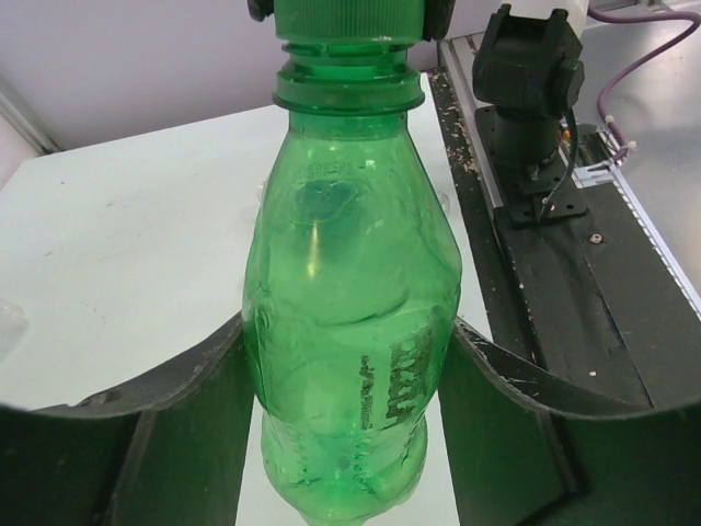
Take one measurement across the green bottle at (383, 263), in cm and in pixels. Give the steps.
Actual span ≈ 5.2 cm
Endpoints: (248, 263), (460, 263)
Span in the image = 460 - 248 = 212 px
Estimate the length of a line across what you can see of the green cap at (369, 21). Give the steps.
Actual span ≈ 2.7 cm
Endpoints: (276, 21), (423, 21)
Span in the image = 423 - 276 = 147 px
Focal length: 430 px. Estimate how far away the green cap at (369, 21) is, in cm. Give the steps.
Distance = focal length × actual span / span in the image = 430 × 2.7 / 147 = 7.9 cm
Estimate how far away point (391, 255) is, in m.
0.089
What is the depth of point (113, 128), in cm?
77.5
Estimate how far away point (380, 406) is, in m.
0.108
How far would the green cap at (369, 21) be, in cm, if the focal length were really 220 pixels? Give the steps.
Distance = focal length × actual span / span in the image = 220 × 2.7 / 147 = 4.0 cm
